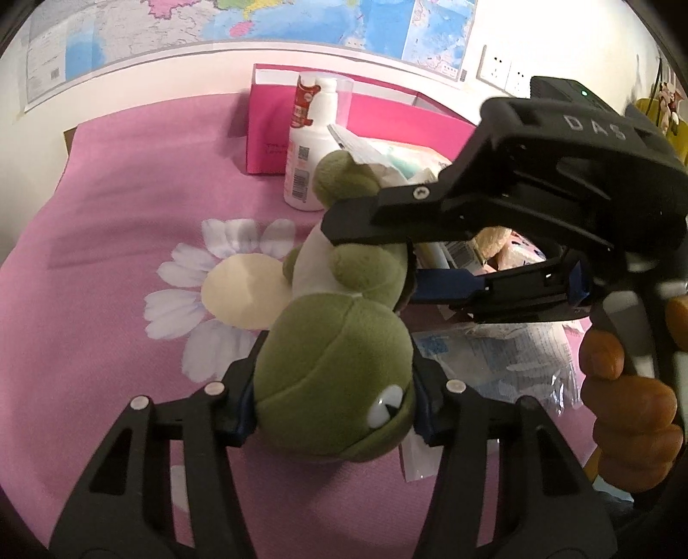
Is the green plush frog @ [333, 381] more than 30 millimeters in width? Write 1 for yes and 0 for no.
1
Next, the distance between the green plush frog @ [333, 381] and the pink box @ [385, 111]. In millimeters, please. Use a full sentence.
The straight-line distance between the green plush frog @ [333, 381] and the pink box @ [385, 111] is 252 millimeters.
